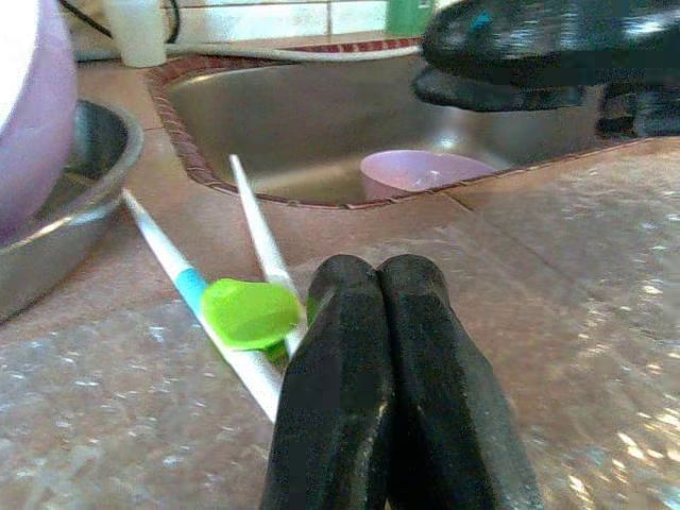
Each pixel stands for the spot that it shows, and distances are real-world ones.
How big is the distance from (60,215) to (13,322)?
38 millimetres

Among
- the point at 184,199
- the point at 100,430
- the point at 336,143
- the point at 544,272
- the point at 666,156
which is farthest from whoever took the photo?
the point at 336,143

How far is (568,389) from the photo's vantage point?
0.350 ft

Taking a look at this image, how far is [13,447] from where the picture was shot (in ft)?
0.31

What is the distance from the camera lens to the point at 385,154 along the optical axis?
0.46m

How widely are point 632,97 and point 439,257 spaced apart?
0.262 ft

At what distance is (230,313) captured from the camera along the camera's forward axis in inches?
4.47

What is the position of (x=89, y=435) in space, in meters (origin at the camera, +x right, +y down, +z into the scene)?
(-0.058, 0.040, 0.096)

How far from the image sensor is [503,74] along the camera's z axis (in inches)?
4.81

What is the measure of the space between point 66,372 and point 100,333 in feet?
0.05

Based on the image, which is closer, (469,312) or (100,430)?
(100,430)

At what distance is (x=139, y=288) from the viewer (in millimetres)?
136

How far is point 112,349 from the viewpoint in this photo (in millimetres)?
116

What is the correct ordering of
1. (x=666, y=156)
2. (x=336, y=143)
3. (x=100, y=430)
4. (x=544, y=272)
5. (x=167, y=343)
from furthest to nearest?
(x=336, y=143) > (x=666, y=156) > (x=544, y=272) > (x=167, y=343) > (x=100, y=430)

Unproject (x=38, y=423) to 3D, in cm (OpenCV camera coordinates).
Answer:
(-7.1, 3.9, 9.8)

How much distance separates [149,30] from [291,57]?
0.455 ft

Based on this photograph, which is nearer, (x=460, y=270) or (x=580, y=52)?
(x=580, y=52)

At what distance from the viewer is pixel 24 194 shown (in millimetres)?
109

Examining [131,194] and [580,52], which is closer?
[580,52]

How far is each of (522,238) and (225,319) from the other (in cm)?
11.2

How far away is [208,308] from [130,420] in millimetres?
32

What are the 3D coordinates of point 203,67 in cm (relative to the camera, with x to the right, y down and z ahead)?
(-13.6, -18.3, 40.8)

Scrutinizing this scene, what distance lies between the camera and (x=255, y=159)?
18.38 inches
